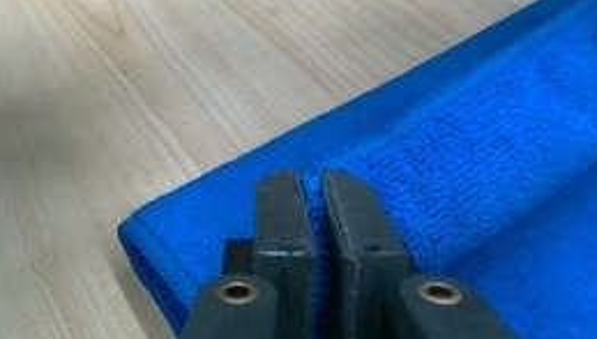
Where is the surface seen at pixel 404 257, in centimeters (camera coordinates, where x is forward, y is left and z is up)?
(7.7, -1.6, -1.3)

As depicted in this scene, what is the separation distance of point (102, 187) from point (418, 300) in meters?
0.147

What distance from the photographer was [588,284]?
169 millimetres

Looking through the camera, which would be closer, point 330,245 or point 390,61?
point 330,245

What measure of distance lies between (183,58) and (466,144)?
0.140m

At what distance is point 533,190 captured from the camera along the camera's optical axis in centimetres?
14.6

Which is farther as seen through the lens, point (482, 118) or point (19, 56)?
point (19, 56)

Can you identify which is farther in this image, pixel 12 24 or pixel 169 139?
pixel 12 24

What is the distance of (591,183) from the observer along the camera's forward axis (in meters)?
0.195

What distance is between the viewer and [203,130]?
20.3cm

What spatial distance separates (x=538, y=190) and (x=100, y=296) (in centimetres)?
13.8

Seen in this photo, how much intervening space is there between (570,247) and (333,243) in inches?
4.97

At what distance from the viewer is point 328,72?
22.6 cm

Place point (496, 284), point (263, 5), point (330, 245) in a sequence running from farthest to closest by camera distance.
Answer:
point (263, 5) → point (496, 284) → point (330, 245)

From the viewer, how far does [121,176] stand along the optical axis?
7.38 inches

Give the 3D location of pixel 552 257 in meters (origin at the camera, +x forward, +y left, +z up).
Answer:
(0.176, -0.086, -0.030)

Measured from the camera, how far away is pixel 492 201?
0.450 ft

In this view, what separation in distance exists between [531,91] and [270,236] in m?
0.113

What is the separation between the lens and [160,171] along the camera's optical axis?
0.190 m

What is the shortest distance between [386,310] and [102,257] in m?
0.121

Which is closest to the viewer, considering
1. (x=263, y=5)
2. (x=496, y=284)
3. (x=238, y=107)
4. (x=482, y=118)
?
(x=482, y=118)

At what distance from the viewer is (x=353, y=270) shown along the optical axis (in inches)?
3.00

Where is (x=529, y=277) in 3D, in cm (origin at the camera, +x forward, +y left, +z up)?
(17.0, -7.6, -3.6)
